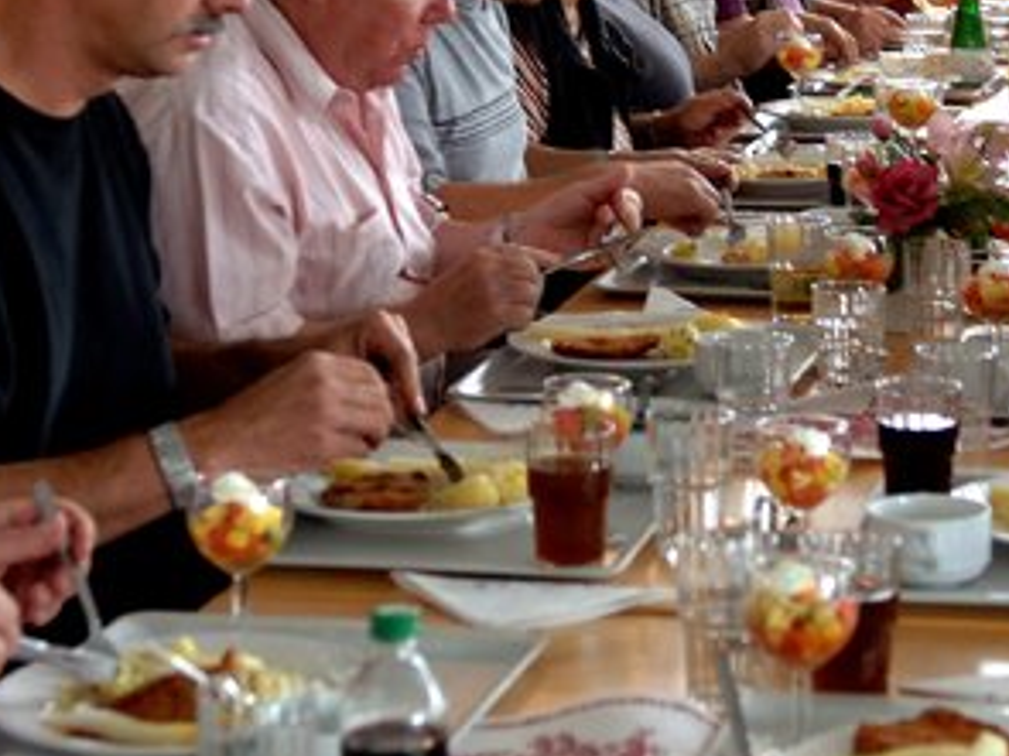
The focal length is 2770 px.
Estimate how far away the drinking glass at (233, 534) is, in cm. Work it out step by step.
Endpoints: (239, 472), (239, 613)
Actual span ≈ 11.0 cm
Apparent span = 613 − 472 = 141 px
Depth = focal length × actual span / apparent span = 2770 × 11.0 / 141 = 216.1 cm
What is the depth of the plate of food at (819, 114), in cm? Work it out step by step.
Endpoints: (762, 112), (876, 111)
Actual span ≈ 21.4 cm
Apparent span = √((876 − 762)² + (112 − 111)²) = 114 px
Depth = focal length × actual span / apparent span = 2770 × 21.4 / 114 = 520.0 cm
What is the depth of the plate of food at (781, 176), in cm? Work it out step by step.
Endpoints: (735, 176), (829, 176)
Actual span ≈ 14.9 cm
Apparent span = 829 − 735 = 94 px
Depth = focal length × actual span / apparent span = 2770 × 14.9 / 94 = 439.1 cm
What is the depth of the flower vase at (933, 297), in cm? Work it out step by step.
Endpoints: (933, 233), (923, 342)
Actual span ≈ 12.9 cm
Apparent span = √((933 − 923)² + (342 − 233)²) = 109 px
Depth = focal length × actual span / apparent span = 2770 × 12.9 / 109 = 327.8 cm
